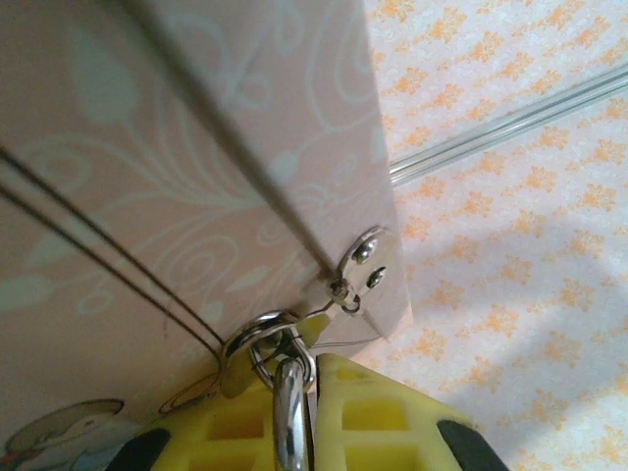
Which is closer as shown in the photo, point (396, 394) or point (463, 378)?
point (396, 394)

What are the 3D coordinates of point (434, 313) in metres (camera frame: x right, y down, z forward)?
(0.222, 0.137, 0.683)

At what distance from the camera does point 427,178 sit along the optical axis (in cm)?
78.8

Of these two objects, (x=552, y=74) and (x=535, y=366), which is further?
(x=552, y=74)

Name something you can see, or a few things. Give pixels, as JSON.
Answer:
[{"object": "pink tin", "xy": [148, 148]}]

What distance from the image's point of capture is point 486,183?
2.445 ft

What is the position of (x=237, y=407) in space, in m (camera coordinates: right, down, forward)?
(-0.013, 0.032, 0.072)

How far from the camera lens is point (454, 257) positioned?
71.0 centimetres

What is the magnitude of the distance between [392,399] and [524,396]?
2.121 feet

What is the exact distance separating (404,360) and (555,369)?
0.229 meters

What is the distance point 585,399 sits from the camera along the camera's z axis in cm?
56.5

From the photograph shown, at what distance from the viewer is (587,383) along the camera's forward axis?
1.876ft

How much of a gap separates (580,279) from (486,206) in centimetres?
19.6

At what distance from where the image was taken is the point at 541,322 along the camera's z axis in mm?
623

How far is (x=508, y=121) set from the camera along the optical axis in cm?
75.0

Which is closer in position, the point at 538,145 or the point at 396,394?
the point at 396,394

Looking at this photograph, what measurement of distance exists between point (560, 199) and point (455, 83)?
283mm

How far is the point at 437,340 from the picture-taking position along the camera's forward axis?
0.664m
